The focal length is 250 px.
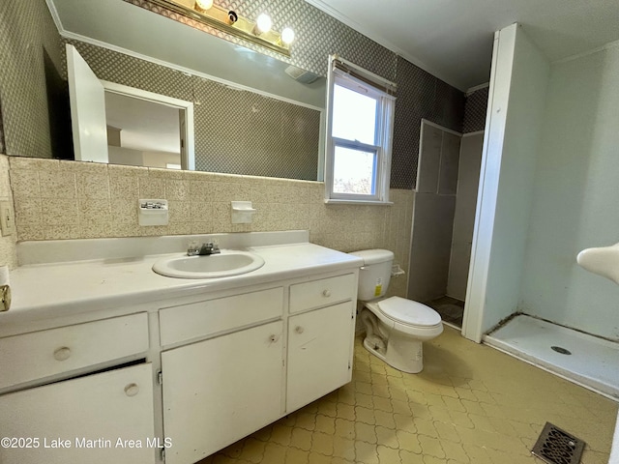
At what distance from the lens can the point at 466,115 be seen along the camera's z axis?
2.67 metres

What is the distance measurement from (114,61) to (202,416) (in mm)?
1497

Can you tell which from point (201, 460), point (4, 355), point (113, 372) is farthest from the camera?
point (201, 460)

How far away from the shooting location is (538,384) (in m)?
1.57

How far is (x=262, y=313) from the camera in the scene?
1.01 metres

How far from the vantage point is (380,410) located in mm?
1341

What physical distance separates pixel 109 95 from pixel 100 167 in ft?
1.07

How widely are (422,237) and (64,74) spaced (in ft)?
8.71

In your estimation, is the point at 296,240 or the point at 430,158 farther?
the point at 430,158

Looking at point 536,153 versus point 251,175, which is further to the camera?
point 536,153

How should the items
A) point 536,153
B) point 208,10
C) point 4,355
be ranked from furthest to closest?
point 536,153 > point 208,10 > point 4,355

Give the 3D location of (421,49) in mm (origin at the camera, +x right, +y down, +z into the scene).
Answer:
(896, -1462, 2002)

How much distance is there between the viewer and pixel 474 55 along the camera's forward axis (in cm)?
205

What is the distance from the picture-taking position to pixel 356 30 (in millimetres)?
1761

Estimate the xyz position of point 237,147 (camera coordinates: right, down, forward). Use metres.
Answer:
(-0.41, -0.48, 1.41)

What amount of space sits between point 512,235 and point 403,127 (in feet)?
4.22

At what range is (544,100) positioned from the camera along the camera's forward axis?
2139 millimetres

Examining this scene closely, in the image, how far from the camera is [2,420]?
633 millimetres

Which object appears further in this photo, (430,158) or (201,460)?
(430,158)

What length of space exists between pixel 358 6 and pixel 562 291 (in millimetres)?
2776

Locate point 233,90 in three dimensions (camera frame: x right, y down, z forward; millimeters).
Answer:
(-420, -783, 1380)

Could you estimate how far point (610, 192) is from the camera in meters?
1.92

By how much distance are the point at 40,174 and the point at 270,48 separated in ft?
4.11
